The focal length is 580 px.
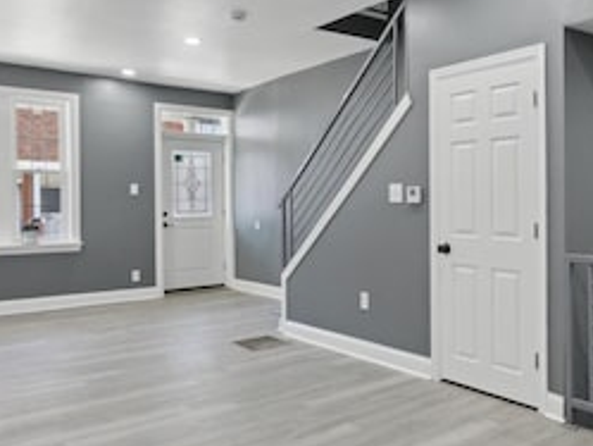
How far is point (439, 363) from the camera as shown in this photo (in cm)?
394

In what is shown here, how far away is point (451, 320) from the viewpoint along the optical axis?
3841 mm

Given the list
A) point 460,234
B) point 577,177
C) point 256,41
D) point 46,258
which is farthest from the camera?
point 46,258

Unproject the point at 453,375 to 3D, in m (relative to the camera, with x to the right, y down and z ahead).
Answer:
(1.11, 1.03, 3.84)

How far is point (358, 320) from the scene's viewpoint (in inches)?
186

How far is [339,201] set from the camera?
4.89 meters

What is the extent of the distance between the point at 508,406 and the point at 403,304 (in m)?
1.13

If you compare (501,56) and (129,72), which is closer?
(501,56)

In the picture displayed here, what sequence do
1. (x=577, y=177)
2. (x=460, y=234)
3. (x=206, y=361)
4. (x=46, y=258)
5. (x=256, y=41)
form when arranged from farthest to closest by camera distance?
(x=46, y=258) → (x=256, y=41) → (x=206, y=361) → (x=460, y=234) → (x=577, y=177)

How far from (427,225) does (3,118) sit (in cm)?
537

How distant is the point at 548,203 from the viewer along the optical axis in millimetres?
3195

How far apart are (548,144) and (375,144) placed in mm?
1542

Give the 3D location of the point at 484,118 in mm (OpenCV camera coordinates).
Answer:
(1239, -679, 3542)

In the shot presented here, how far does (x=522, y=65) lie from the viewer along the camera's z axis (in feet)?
10.8

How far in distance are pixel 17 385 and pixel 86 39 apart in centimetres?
336

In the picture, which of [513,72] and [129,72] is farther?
[129,72]

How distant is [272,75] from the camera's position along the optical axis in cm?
748

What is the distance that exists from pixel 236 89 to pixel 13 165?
2925 millimetres

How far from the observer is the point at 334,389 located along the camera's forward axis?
389 cm

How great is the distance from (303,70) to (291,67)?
0.58ft

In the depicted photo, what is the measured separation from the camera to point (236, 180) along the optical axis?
28.3 ft

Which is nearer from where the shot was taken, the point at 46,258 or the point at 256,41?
the point at 256,41

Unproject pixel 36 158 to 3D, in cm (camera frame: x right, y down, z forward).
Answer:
(-293, -78, 743)
